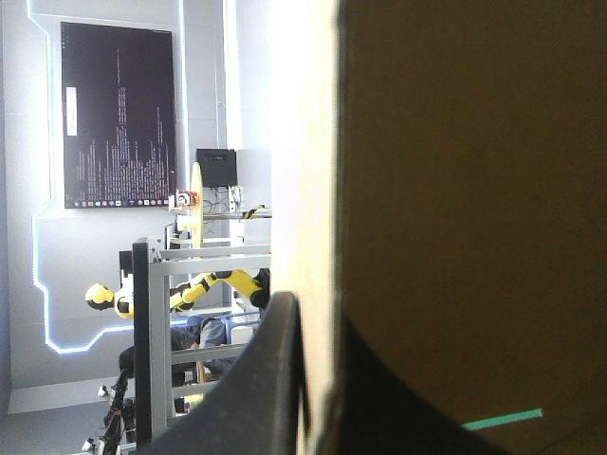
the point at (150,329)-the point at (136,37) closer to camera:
the point at (150,329)
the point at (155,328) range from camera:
1.5 meters
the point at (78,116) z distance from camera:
4.6 meters
